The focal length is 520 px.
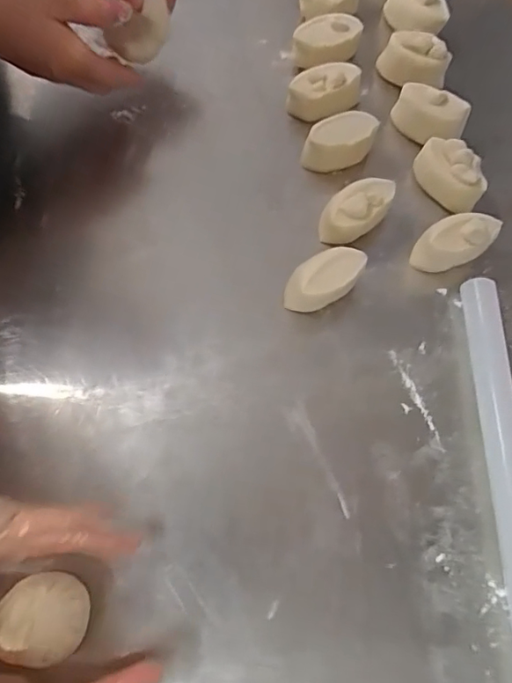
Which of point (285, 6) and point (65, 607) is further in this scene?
point (285, 6)

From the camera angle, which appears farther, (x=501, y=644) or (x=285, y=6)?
(x=285, y=6)

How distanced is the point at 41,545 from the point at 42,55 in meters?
0.337

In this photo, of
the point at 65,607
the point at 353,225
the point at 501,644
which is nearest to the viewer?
the point at 65,607

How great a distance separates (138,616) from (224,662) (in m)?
0.063

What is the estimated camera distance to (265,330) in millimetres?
416

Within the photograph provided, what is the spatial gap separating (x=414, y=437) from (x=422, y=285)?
130mm

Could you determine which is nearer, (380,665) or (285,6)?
(380,665)

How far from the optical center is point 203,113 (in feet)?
1.706

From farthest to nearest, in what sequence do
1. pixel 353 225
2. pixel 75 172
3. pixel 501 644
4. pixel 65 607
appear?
pixel 75 172
pixel 353 225
pixel 501 644
pixel 65 607

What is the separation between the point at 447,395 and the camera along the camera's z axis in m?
0.402

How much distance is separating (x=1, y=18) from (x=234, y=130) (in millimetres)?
216

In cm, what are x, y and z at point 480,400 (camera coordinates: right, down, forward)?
(17.3, 4.5, 40.1)

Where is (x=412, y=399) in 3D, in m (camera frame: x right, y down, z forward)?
(0.119, 0.044, 0.399)

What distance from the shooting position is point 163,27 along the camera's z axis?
42.9cm

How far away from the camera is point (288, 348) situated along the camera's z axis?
16.30 inches

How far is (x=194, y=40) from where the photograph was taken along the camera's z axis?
1.754ft

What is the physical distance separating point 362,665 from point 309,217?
33.0 cm

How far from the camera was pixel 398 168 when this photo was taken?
0.487m

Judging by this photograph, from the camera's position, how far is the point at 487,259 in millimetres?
440

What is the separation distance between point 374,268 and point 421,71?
0.208 metres

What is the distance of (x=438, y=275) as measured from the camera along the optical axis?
0.438 meters

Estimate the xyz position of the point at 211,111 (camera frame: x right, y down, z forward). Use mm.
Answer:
(-44, -227, 516)
